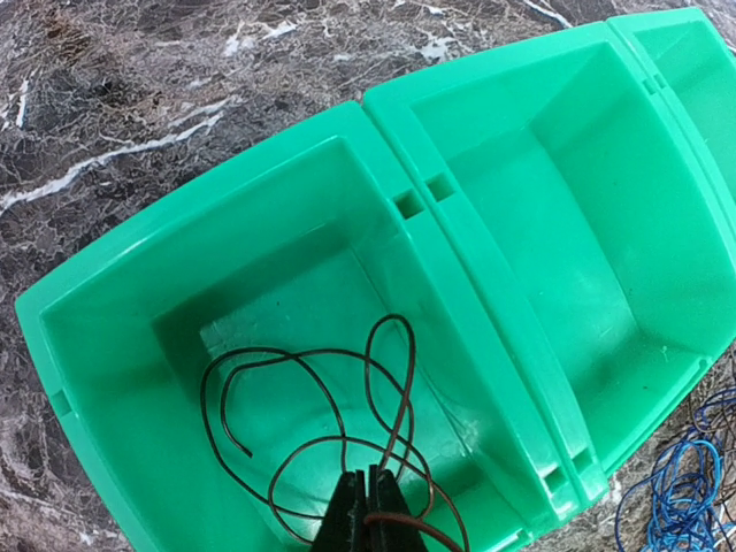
Input: Check which of point (450, 16) and point (424, 516) is farther from the camera. Use a full sentence.
Output: Between point (450, 16) and point (424, 516), the more distant from the lens is point (450, 16).
Input: Check which of point (185, 153) and point (234, 261) is farther from the camera. Use a full sentence.
Output: Between point (185, 153) and point (234, 261), the more distant from the lens is point (185, 153).
Input: what depth is point (240, 400) at
Use a full sentence.
Output: The distance between the camera and point (240, 400) comes out to 16.2 cm.
